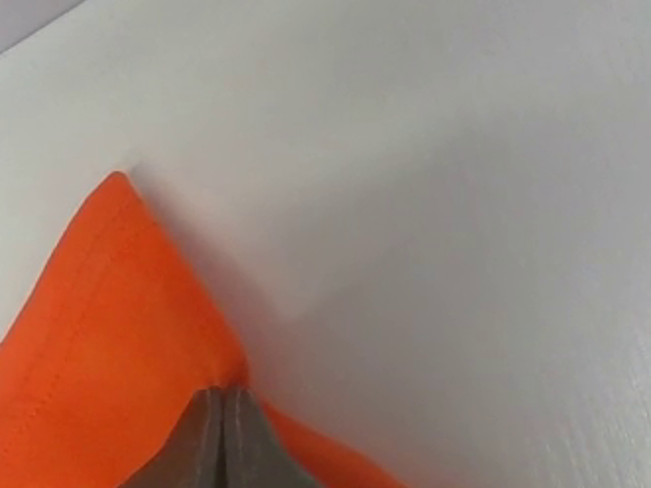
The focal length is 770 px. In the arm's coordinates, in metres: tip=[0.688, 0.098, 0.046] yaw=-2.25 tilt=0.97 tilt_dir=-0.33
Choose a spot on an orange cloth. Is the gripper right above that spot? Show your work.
Orange cloth: at (117, 335)
Spot straight below the gripper: (255, 403)
Offset right in the image ≈ -0.031 m
Offset up in the image ≈ 0.014 m
Image right, in the arm's axes = (cos(yaw), sin(yaw)) = (cos(-2.25), sin(-2.25)) = (-0.628, -0.778)
Image up, in the arm's axes = (-sin(yaw), cos(yaw)) = (0.778, -0.628)
Move = offset right * image right + offset up * image up = -0.031 * (-0.628, -0.778) + 0.014 * (0.778, -0.628) = (0.030, 0.015) m
Target = tip + move = (0.688, 0.098) + (0.030, 0.015) = (0.718, 0.113) m
Length of the move = sqrt(0.030^2 + 0.015^2) = 0.034 m
Lined up (within 0.02 m)? 0.034 >= 0.02, so no
